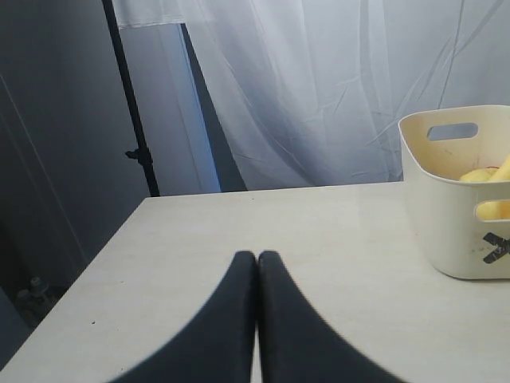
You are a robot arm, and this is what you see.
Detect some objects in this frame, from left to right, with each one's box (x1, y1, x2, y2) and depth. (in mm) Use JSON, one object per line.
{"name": "black metal pole", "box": [102, 0, 160, 197], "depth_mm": 915}
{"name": "white plastic sheet", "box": [179, 0, 510, 189], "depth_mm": 892}
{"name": "beige plastic basket", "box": [399, 105, 510, 279], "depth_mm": 462}
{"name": "yellow object", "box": [460, 168, 498, 182], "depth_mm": 566}
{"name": "yellow object", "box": [476, 201, 503, 220], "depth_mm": 509}

